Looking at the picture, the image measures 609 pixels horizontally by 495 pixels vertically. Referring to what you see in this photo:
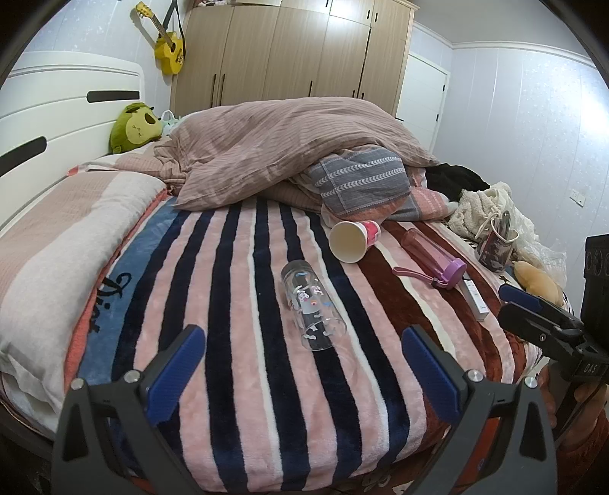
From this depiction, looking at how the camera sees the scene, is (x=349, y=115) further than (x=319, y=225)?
Yes

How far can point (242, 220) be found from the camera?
56.3cm

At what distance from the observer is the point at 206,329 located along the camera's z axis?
0.284m

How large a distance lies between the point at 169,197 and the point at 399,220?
72.5 centimetres

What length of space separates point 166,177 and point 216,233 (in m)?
0.329

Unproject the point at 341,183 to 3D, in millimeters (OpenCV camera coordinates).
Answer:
(92, -181, 553)

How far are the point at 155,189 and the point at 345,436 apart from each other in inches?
27.50

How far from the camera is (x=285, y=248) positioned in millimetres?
473

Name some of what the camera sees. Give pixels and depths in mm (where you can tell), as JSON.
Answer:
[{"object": "striped blanket", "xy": [243, 342], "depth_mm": 281}, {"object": "white remote", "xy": [475, 299], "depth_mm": 394}, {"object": "pink-and-white paper cup", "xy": [353, 239], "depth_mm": 443}, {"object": "patterned bag", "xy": [495, 243], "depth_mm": 516}, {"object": "purple-lidded pink bottle", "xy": [434, 255], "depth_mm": 489}, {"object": "clear glass cup", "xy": [312, 304]}]

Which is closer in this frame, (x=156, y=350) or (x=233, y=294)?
(x=156, y=350)

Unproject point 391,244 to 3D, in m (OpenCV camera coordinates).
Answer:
(0.218, -0.031, 0.554)

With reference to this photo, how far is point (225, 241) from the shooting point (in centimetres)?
46.3

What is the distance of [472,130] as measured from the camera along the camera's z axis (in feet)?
6.260

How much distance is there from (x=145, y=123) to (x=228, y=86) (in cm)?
114.2

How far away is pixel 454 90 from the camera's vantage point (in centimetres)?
199.0

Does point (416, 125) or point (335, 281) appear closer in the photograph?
point (335, 281)

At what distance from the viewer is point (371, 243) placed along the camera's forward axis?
0.466 metres

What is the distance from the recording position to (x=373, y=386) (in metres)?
0.258
